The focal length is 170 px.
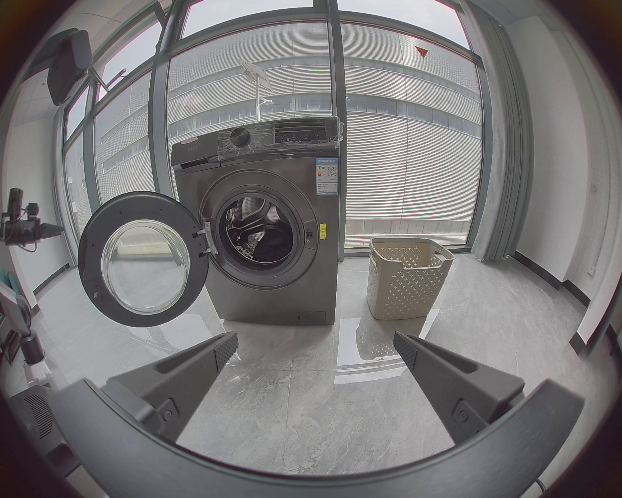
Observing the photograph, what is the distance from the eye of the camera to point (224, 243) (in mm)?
609

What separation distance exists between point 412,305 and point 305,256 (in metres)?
0.589

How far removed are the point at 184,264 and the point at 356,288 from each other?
3.032 ft

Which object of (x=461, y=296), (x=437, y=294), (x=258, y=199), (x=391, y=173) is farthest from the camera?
(x=391, y=173)

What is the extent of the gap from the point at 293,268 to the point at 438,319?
0.811 metres

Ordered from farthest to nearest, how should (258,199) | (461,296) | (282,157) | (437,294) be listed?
(461,296) > (437,294) > (258,199) > (282,157)

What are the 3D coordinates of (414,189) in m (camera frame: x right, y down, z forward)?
(0.860, -0.501, 1.239)

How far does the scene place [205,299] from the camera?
94.5 centimetres

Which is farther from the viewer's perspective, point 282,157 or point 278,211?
point 278,211

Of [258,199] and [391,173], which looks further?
[391,173]

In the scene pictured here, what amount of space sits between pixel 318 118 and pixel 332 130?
0.055m

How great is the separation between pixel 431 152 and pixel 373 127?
540 millimetres

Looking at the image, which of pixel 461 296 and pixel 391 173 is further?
pixel 391 173

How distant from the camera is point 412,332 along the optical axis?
0.687 m

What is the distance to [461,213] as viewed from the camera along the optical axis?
1.306 meters

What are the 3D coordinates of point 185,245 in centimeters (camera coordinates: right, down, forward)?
(-43.3, -1.3, 49.6)

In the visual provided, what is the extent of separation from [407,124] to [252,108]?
1.180 m

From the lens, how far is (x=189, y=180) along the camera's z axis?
0.490m

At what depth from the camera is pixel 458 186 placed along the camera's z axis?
1190 millimetres

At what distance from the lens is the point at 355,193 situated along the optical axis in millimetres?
1266

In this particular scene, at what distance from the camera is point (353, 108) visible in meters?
0.967

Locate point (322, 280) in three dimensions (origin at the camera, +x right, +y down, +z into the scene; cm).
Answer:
(4.1, 12.2, 64.6)

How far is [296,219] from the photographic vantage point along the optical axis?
1.812 ft
